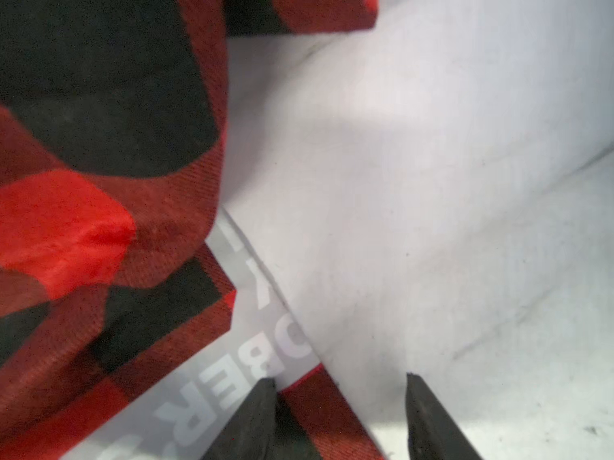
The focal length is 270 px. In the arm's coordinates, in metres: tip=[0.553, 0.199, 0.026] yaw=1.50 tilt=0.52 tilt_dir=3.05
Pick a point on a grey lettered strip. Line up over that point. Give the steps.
Grey lettered strip: pixel (223, 391)
Spot straight below the gripper: (335, 385)
Offset right in the image ≈ -0.040 m
Offset up in the image ≈ -0.001 m
Image right, in the arm's axes = (cos(yaw), sin(yaw)) = (cos(1.50), sin(1.50)) = (0.071, 0.997)
Image up, in the arm's axes = (-sin(yaw), cos(yaw)) = (-0.997, 0.071)
Move = offset right × image right + offset up × image up = -0.040 × (0.071, 0.997) + (-0.001) × (-0.997, 0.071) = (-0.002, -0.040) m
Target = tip + move = (0.553, 0.199) + (-0.002, -0.040) = (0.551, 0.159) m
Length of the move = √((-0.002)² + (-0.040)²) = 0.040 m
Already lined up (within 0.02 m)? 0.040 ≥ 0.02, so no
